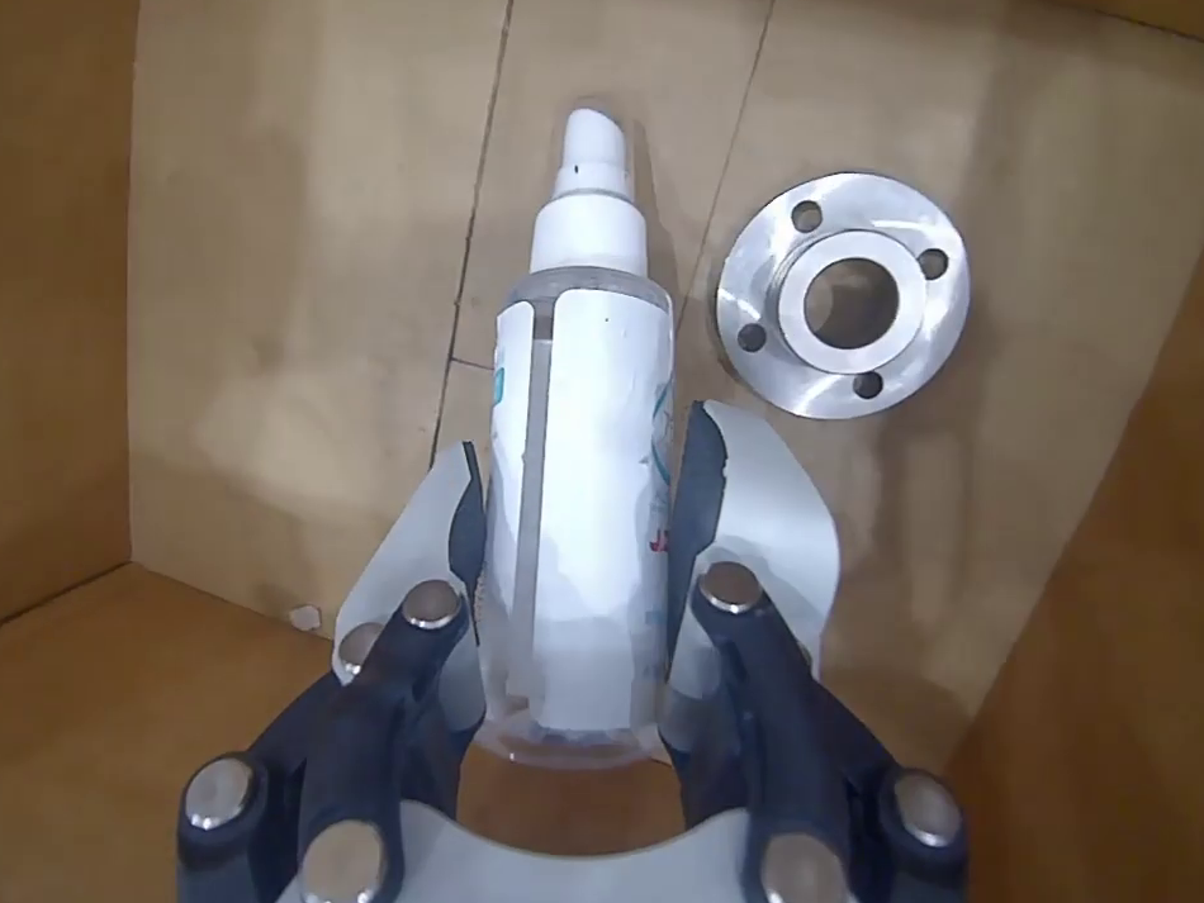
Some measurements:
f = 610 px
Prompt: For a person standing opposite the camera and facing it, which side of the round metal flange at (x=856, y=361) is the white spray bottle at (x=574, y=584) on from their point of view, right or left?
Response: right

Prompt: If you nudge a selection box from the round metal flange at (x=856, y=361) to the white spray bottle at (x=574, y=584) on this image using arrow keys, do you press left or right?
Response: left

Prompt: If this photo were flipped upside down, would the white spray bottle at (x=574, y=584) appear below the round metal flange at (x=856, y=361)?
Response: no

Prompt: Suppose the picture is drawn on a screen starting at its top row. Which shows up first, the white spray bottle at (x=574, y=584) or the round metal flange at (x=856, y=361)?
Response: the round metal flange

